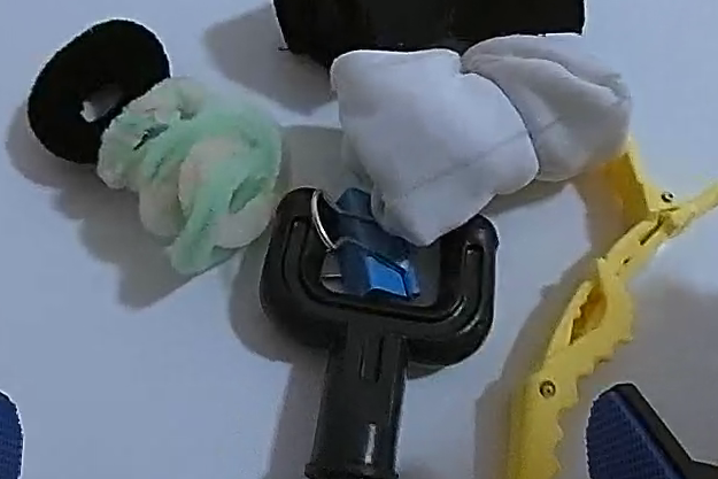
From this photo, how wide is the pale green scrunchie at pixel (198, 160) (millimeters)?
Maybe 35 millimeters.

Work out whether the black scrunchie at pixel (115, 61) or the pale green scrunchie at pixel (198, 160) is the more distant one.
The black scrunchie is more distant.

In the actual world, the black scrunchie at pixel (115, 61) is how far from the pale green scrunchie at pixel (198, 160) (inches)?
It's about 1.7 inches.

